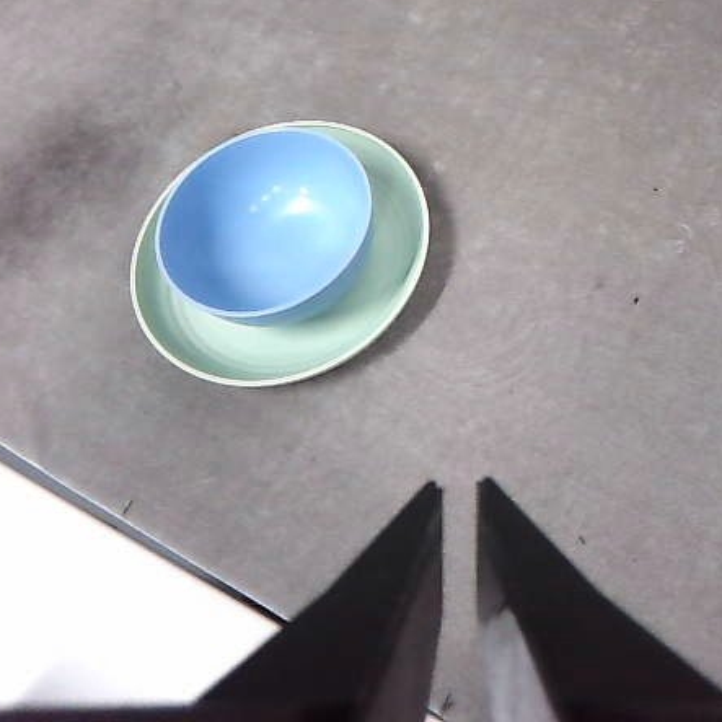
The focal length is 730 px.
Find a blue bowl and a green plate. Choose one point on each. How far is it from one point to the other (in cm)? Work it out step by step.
Blue bowl: pixel (264, 225), depth ≈ 49.2 cm
Green plate: pixel (212, 347), depth ≈ 46.9 cm
Difference across the image ≈ 8.6 cm
Depth difference = 49.2 - 46.9 = 2.3 cm
Total distance = sqrt(difference across the image^2 + depth difference^2) = sqrt(8.6^2 + 2.3^2) = 8.9 cm
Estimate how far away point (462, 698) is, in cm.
37.0
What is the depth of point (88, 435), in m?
0.464
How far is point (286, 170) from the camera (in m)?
0.483
